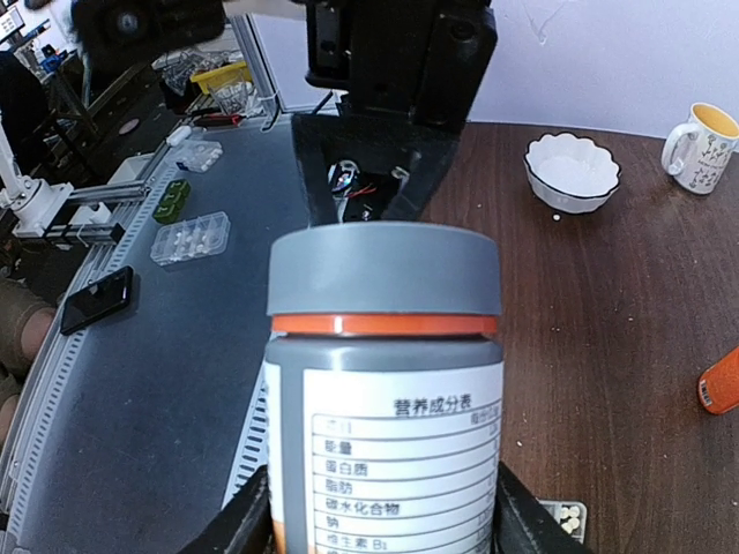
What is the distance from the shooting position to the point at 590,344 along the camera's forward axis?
37.6 cm

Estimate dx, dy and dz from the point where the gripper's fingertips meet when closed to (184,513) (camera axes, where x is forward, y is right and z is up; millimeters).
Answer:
(243, -208, -204)

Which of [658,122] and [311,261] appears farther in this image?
[658,122]

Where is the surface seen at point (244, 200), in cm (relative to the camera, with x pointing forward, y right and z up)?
(59.3, -20.8, 11.8)

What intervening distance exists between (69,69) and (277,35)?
3.359 m

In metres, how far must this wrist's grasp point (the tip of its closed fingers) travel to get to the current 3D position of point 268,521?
0.031

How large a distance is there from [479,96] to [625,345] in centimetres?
48.6

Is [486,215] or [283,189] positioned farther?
[283,189]

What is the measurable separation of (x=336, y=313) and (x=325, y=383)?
11mm

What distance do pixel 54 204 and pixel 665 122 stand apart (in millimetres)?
1299

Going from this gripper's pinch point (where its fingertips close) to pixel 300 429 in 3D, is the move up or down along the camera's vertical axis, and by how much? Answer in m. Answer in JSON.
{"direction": "up", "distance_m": 0.029}

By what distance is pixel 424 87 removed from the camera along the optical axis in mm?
131

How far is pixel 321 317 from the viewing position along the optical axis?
62 millimetres

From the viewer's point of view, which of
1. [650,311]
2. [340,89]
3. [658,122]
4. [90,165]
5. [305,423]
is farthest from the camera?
[90,165]

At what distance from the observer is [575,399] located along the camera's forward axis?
34.8 centimetres

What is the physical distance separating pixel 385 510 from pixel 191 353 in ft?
1.513

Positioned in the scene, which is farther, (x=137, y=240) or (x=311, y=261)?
(x=137, y=240)

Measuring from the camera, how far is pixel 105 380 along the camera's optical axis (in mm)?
444

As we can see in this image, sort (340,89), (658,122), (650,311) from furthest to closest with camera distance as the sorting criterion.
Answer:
(658,122) → (650,311) → (340,89)

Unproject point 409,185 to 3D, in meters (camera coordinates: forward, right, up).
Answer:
(0.134, 0.012, 0.031)

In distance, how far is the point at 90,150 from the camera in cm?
265.7

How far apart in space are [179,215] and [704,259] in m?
0.809

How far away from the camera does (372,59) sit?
13.0 centimetres

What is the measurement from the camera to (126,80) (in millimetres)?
3032

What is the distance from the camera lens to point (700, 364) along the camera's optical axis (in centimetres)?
33.1

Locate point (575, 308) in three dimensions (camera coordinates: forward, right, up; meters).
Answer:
(0.403, 0.227, -0.039)

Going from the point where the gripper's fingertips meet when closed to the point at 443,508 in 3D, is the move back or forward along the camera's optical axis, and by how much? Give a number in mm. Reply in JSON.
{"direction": "back", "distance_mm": 36}
